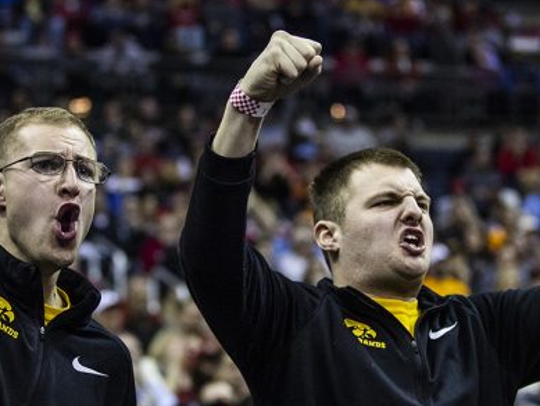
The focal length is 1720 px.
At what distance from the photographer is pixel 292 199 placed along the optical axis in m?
16.6

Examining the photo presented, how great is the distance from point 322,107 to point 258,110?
15159mm

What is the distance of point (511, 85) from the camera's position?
19583mm

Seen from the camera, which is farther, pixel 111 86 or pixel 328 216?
pixel 111 86

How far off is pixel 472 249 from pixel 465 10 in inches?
327

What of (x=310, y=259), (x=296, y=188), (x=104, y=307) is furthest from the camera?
(x=296, y=188)

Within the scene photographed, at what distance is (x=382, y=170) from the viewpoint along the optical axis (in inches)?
157

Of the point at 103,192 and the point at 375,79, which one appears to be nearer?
the point at 103,192

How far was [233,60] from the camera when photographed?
61.5 feet

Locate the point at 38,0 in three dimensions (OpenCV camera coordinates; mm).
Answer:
(-2690, -2343, 19848)

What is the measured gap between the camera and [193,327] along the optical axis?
11.2m

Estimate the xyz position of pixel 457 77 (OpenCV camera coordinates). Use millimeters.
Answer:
(2128, -1427, 19509)

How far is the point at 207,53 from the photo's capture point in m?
18.9

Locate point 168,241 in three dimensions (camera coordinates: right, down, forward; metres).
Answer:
(-0.85, 0.32, 14.36)

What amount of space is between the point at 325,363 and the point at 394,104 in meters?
15.3

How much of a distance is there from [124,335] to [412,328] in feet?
23.6

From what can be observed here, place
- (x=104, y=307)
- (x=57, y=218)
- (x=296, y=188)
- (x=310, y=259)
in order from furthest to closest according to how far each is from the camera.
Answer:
1. (x=296, y=188)
2. (x=310, y=259)
3. (x=104, y=307)
4. (x=57, y=218)

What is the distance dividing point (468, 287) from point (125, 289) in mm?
2680

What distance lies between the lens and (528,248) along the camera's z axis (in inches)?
588

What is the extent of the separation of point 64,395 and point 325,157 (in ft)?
46.2

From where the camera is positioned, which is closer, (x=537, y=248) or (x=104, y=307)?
(x=104, y=307)

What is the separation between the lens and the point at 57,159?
3750mm

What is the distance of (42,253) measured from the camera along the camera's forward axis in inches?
145
